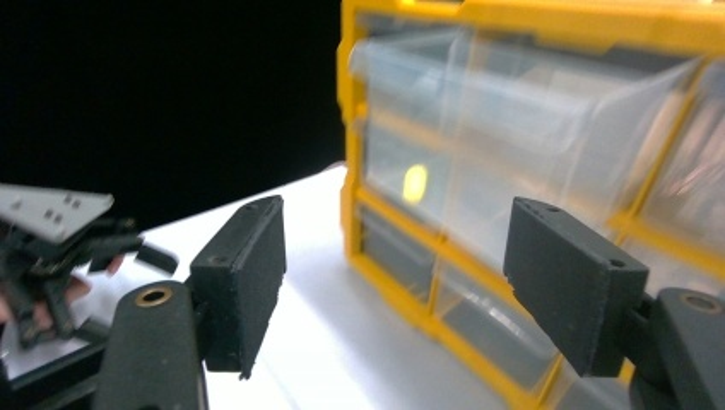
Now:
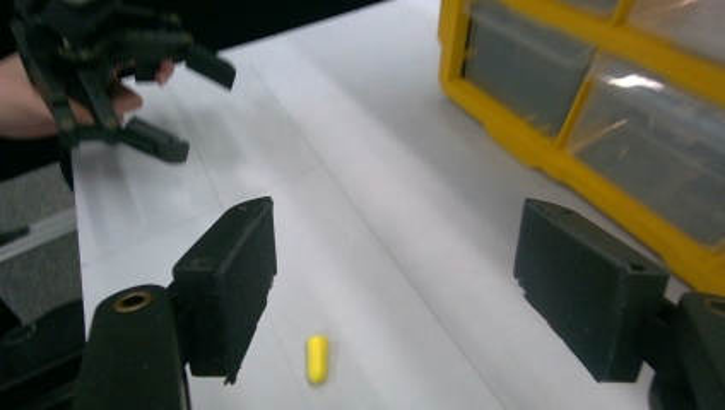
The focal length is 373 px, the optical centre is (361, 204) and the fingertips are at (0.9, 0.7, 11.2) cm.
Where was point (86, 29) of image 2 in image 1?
[59, 253]
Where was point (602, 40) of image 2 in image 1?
[437, 249]
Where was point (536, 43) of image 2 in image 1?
[401, 243]
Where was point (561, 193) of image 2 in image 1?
[435, 348]
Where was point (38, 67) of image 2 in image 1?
[13, 284]
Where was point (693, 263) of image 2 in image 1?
[520, 406]
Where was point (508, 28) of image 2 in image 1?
[384, 230]
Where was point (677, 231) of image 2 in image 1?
[510, 380]
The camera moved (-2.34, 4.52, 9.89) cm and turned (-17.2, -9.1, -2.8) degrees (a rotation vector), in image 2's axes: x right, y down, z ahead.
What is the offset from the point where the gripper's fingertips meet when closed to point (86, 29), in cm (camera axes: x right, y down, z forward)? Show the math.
Same point in image 1: (59, 253)
Lens distortion: small
Corrected for the turn = (59, 253) rotated by (17.2, 9.1, 2.8) degrees = (145, 129)
Parallax in y = 129 - 29 = 100 px
Pixels from centre = 129 - 204 = -75 px
Depth = (focal length · move down - pixels from centre · move ahead) / parallax = (373 · 4.52 - (-75) · 9.89) / 100 = (1685.96 - (-741.75)) / 100 = 2427.71 / 100 = 24.3 cm
Right of the camera ≈ -18.2 cm
Down from the camera ≈ -11.5 cm
From the fingertips = (right, down, depth) - fingertips = (-18.2, -11.5, 24.3) - (0.9, 0.7, 11.2) = (-19.1, -12.2, 13.1) cm
Would the fingertips close on that exact spot? no
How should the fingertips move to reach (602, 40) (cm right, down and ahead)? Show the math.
Same point in image 1: (437, 249)
Lens distortion: small
Corrected for the turn = (437, 249) rotated by (17.2, 9.1, 2.8) degrees = (503, 141)
Parallax in y = 141 - 40 = 101 px
Pixels from centre = 141 - 204 = -63 px
Depth = (focal length · move down - pixels from centre · move ahead) / parallax = (373 · 4.52 - (-63) · 9.89) / 101 = (1685.96 - (-623.07)) / 101 = 2309.03 / 101 = 22.9 cm
Right of the camera ≈ 15.0 cm
Down from the camera ≈ -10.2 cm
From the fingertips = (right, down, depth) - fingertips = (15.0, -10.2, 22.9) - (0.9, 0.7, 11.2) = (14.1, -10.9, 11.7) cm
Would the fingertips close on that exact spot? no
